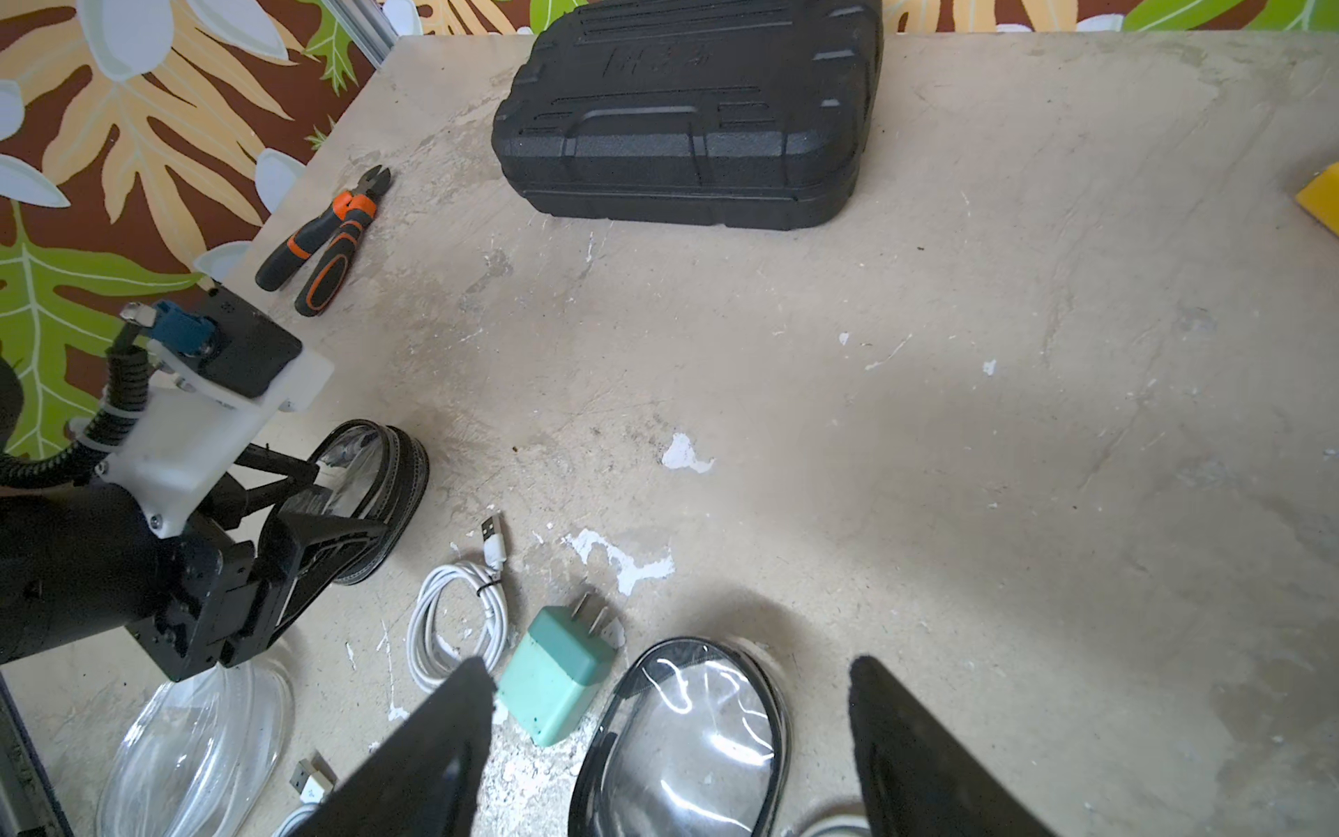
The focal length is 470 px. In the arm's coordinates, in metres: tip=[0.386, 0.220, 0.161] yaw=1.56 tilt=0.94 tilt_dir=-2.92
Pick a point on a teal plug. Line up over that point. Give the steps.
Teal plug: at (560, 664)
Spot straight below the gripper: (751, 670)
Offset right in the picture ≈ -0.092 m
Offset up in the picture ≈ 0.001 m
Picture right, in the arm's axes = (cos(yaw), sin(yaw)) = (cos(1.56), sin(1.56)) = (0.011, 1.000)
Picture up, in the arm's axes = (-sin(yaw), cos(yaw)) = (-1.000, 0.011)
Move = offset right × picture right + offset up × picture up = -0.092 × (0.011, 1.000) + 0.001 × (-1.000, 0.011) = (-0.002, -0.092) m
New position = tip + move = (0.386, 0.220) + (-0.002, -0.092) = (0.384, 0.128) m
Length of the move = √((-0.002)² + (-0.092)²) = 0.092 m
Lined up before the move (within 0.02 m)? 0.092 ≥ 0.02, so no
